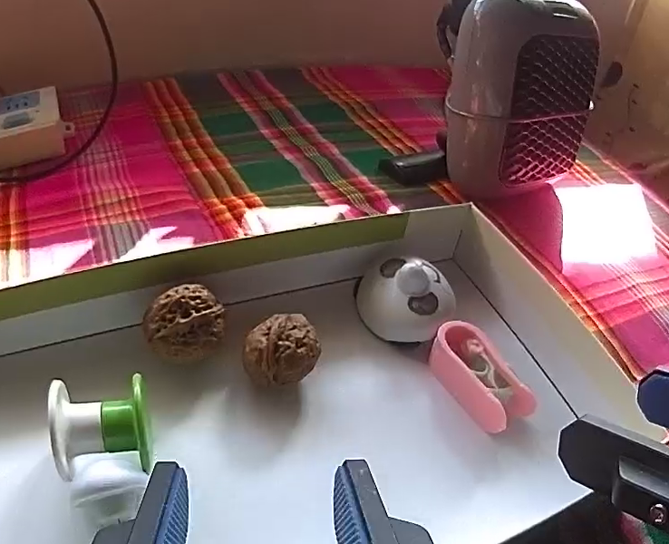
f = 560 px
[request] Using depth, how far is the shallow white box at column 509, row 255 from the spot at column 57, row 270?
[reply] 212 mm
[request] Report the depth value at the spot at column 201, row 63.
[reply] 460 mm
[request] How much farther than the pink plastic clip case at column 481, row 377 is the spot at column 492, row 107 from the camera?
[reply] 81 mm
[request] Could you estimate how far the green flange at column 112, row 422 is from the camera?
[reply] 157 mm
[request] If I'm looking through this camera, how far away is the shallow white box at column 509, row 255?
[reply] 247 mm
